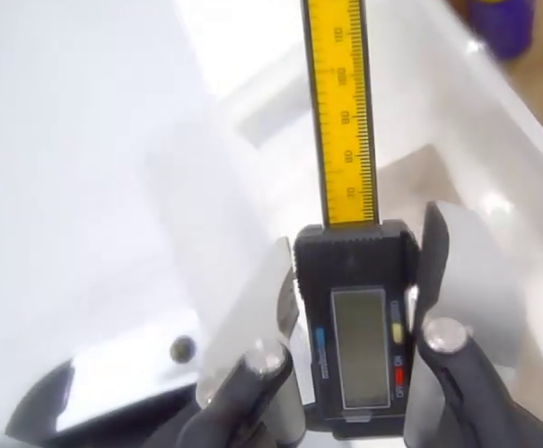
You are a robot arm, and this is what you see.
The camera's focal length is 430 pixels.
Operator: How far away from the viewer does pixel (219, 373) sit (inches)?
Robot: 3.5 in
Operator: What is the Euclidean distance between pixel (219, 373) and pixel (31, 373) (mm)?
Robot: 1620 mm
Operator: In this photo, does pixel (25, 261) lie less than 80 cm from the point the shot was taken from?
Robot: No
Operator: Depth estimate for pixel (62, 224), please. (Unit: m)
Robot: 1.601 m
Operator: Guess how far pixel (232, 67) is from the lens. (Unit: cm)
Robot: 41.4 cm
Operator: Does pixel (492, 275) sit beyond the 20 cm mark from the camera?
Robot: No
